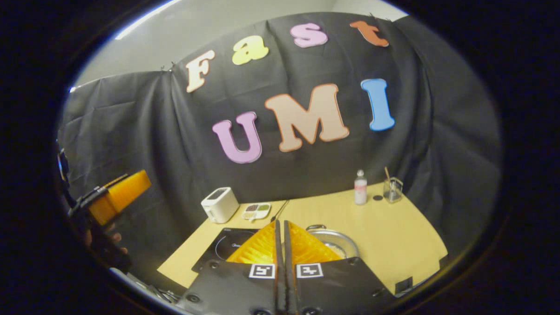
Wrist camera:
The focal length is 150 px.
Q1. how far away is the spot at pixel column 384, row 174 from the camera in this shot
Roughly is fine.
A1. 72 cm

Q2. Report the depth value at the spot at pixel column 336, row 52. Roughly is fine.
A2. 59 cm

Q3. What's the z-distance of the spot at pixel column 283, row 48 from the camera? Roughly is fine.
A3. 63 cm

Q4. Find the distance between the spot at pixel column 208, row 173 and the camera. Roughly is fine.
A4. 91 cm

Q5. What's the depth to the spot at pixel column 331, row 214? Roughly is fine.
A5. 64 cm

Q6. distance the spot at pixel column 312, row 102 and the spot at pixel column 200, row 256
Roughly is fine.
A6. 97 cm

